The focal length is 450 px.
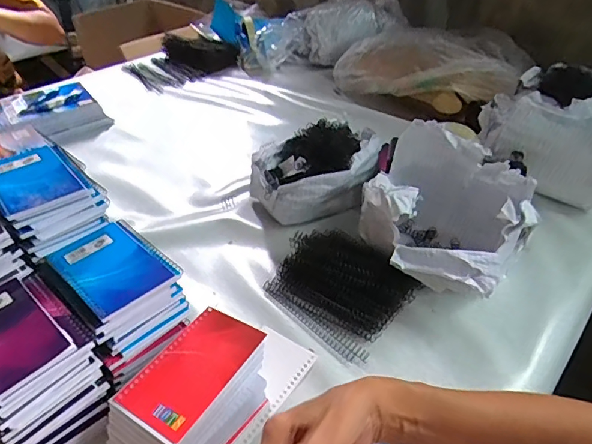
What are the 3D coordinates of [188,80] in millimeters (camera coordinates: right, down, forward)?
(-290, -384, 1224)

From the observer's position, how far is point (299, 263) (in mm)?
599

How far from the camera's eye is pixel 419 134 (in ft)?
2.072

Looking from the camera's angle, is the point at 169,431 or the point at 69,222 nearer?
the point at 169,431

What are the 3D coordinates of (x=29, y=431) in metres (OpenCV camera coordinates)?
(-0.226, 0.178, 0.385)

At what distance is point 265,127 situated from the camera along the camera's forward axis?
3.094ft

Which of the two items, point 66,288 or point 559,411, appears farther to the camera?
point 66,288

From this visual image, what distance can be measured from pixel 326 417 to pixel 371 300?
22.9 cm

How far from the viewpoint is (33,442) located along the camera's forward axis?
0.410m

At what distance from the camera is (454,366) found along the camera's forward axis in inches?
19.63

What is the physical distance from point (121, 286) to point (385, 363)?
0.293 m

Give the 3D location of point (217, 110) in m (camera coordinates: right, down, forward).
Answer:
(-0.174, -0.249, 1.007)

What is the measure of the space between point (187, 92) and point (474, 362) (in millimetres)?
964

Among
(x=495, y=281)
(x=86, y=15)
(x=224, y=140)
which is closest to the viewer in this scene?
(x=495, y=281)

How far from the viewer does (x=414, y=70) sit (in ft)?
3.177

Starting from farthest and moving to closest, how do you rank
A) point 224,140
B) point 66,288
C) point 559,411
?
point 224,140 > point 66,288 > point 559,411

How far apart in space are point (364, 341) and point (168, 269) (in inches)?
9.28

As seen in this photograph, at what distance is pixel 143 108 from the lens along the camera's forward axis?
3.701ft

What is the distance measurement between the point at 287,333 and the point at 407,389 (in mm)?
203

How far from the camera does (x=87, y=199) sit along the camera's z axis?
0.506 meters

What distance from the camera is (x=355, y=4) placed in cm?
123.5

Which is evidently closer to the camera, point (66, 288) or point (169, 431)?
point (169, 431)

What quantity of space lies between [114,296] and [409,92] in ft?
2.553
